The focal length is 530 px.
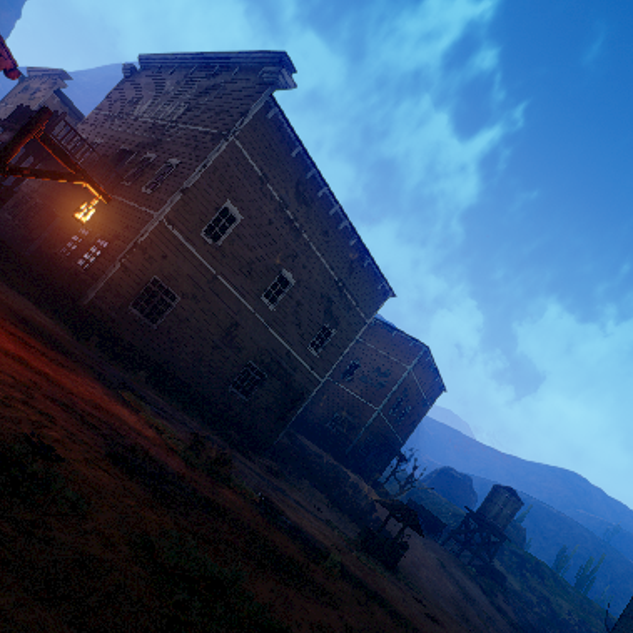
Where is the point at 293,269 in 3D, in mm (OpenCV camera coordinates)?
(-1018, -1949, 24191)

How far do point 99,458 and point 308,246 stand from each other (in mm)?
18646

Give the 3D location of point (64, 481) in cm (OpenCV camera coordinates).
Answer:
(-222, 147, 466)

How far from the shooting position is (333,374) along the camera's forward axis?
42.0 meters

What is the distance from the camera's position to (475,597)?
29475 mm

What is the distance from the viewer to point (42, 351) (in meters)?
10.9

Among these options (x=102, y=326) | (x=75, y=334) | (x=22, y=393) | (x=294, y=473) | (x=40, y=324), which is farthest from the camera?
(x=294, y=473)

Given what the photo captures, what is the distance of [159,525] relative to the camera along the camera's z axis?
18.4 ft

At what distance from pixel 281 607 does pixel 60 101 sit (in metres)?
45.1

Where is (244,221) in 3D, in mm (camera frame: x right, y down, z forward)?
(-2817, -3635, 21940)

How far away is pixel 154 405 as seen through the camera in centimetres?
1577

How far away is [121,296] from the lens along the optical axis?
1962cm

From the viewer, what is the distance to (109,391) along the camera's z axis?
12.2 metres

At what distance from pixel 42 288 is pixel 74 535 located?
1950cm

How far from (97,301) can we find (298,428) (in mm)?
24340

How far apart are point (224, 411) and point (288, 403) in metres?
3.56

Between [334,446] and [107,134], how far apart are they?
79.4ft

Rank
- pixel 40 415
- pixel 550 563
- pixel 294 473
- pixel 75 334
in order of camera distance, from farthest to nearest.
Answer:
pixel 550 563 > pixel 294 473 > pixel 75 334 > pixel 40 415

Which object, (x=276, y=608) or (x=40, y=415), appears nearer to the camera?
(x=276, y=608)

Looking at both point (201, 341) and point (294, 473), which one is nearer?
point (201, 341)

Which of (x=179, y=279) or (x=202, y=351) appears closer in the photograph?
(x=179, y=279)

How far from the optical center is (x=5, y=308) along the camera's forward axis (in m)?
12.9

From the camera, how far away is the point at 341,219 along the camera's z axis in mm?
25108
